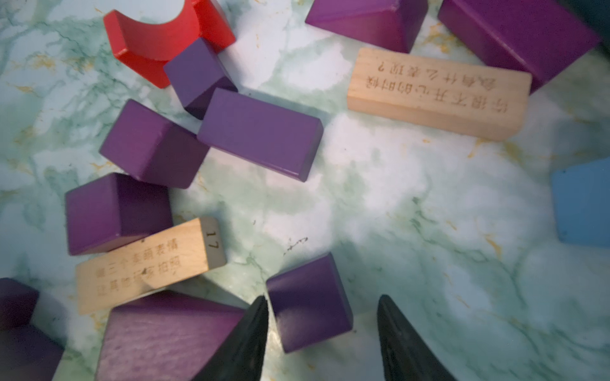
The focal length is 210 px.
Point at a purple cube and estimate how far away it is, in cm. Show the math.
Pixel: (308, 304)
Endpoints: (274, 314), (344, 290)
Span in the image = √((344 − 274)² + (314 − 290)²) = 74 px
True span ≈ 3.3 cm
Distance from the camera = focal length × true span / span in the image = 210 × 3.3 / 74 = 9.4 cm
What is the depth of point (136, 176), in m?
0.099
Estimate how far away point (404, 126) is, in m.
0.113
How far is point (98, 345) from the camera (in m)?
0.121
